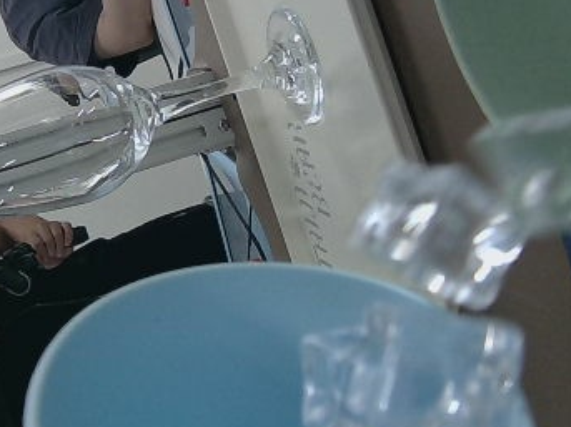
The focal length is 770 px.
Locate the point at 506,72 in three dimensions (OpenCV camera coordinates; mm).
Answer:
(53, -34, 192)

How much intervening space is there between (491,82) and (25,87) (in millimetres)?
270

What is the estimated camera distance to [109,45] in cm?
134.7

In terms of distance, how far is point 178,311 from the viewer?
0.165 m

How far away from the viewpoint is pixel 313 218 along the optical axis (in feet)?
1.696

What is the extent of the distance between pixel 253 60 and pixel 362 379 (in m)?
0.386

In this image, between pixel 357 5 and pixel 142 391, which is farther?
pixel 357 5

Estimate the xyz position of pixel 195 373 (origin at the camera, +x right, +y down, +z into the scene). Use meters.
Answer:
(-0.020, 0.035, 0.170)

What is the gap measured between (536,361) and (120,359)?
214mm

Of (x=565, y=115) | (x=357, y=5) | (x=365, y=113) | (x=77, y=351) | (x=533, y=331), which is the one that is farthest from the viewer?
(x=365, y=113)

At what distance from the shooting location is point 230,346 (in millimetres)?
172

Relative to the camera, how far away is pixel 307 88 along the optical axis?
440 mm

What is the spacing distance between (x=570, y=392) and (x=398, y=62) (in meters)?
0.152

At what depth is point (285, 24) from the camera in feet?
1.442

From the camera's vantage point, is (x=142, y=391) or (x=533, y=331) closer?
(x=142, y=391)

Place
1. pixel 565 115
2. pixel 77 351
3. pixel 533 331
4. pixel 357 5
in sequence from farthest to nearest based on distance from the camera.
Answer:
pixel 357 5
pixel 533 331
pixel 565 115
pixel 77 351

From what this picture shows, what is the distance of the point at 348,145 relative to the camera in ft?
1.391

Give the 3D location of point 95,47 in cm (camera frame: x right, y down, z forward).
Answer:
(-34.4, -30.3, 137.4)

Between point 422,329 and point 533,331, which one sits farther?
point 533,331

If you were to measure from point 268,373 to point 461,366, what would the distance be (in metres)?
0.042

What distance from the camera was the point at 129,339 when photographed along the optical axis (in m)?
0.159

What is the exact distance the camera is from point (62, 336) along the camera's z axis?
0.148 meters

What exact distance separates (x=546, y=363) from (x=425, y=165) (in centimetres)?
9.5
